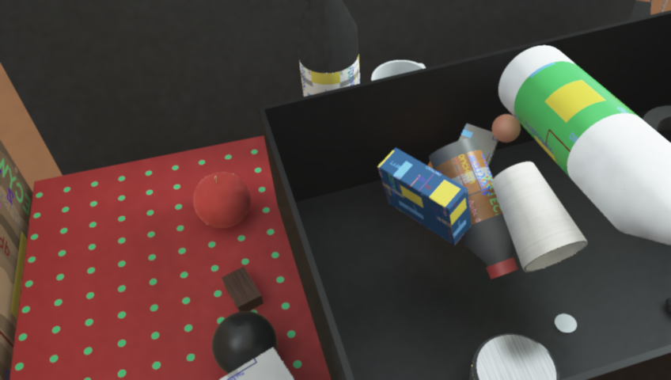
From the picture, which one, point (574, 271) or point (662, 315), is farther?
point (574, 271)

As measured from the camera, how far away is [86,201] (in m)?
0.879

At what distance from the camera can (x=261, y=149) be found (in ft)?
3.040

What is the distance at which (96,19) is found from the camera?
35.14 inches

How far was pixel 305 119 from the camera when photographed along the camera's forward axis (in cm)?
75.3

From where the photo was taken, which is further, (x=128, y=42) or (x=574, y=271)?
(x=128, y=42)

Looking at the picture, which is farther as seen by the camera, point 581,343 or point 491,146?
point 491,146

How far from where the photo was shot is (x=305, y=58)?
2.598 feet

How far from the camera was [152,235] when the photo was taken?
83.2cm

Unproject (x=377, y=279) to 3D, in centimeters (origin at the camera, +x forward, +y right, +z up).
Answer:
(76.1, 5.0, -10.6)

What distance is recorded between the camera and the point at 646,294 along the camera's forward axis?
0.727 meters

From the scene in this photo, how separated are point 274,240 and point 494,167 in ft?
1.025

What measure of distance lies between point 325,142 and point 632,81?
43.2 centimetres

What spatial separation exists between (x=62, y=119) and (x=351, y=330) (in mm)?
588

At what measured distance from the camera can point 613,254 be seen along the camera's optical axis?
0.765 metres

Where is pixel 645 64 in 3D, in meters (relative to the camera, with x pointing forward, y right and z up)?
(0.853, 0.411, 0.166)

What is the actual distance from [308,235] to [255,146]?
0.614 ft
